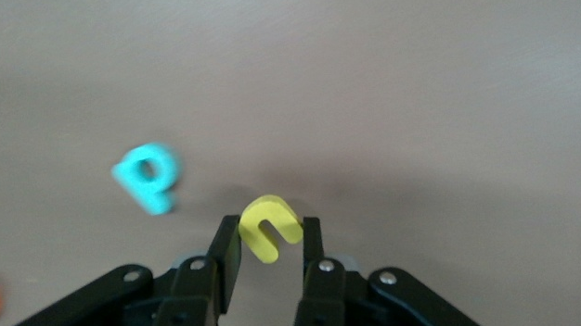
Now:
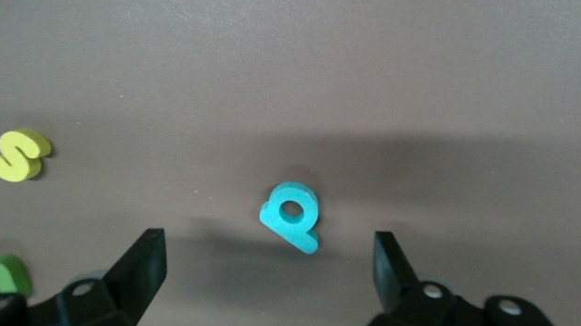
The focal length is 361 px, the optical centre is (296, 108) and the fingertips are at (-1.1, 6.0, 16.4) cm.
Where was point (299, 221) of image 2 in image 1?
[151, 182]
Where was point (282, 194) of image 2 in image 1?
[143, 153]
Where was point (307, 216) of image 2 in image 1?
[162, 178]
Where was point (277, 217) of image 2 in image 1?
[130, 173]
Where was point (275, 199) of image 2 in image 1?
[134, 156]
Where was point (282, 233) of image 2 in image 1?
[132, 190]
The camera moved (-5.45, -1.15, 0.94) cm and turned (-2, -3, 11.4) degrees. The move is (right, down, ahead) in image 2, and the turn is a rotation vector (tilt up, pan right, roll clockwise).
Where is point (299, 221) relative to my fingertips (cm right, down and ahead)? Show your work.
In image 1: (151, 182)
Lens distortion: small
Corrected for the turn = (151, 182) rotated by (2, 3, -11.4) degrees = (189, 192)
Parallax in x = 189 − 299 = -110 px
Pixels from centre = 189 − 296 = -107 px
Depth = (focal length × move right − pixels from centre × move ahead) ÷ parallax = (361 × (-5.45) − (-107) × 0.94) ÷ (-110) = (-1967.45 − (-100.58)) ÷ (-110) = -1866.87 ÷ (-110) = 17.0 cm
Right of the camera = (x − centre x) × depth ÷ focal length = (299 − 296) × 17.0 ÷ 361 = 0.1 cm
Down from the camera = (y − centre y) × depth ÷ focal length = (221 − 108) × 17.0 ÷ 361 = 5.3 cm
Offset = (right, down, depth) − fingertips = (0.1, 5.3, 17.0) − (-1.1, 6.0, 16.4) = (1.2, -0.7, 0.6) cm
Between the fingers? maybe
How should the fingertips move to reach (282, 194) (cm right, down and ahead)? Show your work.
In image 1: (143, 153)
Lens distortion: small
Corrected for the turn = (143, 153) rotated by (2, 3, -11.4) degrees = (176, 166)
Parallax in x = 176 − 282 = -106 px
Pixels from centre = 176 − 296 = -120 px
Depth = (focal length × move right − pixels from centre × move ahead) ÷ parallax = (361 × (-5.45) − (-120) × 0.94) ÷ (-106) = (-1967.45 − (-112.8)) ÷ (-106) = -1854.65 ÷ (-106) = 17.5 cm
Right of the camera = (x − centre x) × depth ÷ focal length = (282 − 296) × 17.5 ÷ 361 = -0.7 cm
Down from the camera = (y − centre y) × depth ÷ focal length = (194 − 108) × 17.5 ÷ 361 = 4.2 cm
Offset = (right, down, depth) − fingertips = (-0.7, 4.2, 17.5) − (-1.1, 6.0, 16.4) = (0.4, -1.8, 1.1) cm
Between the fingers? maybe
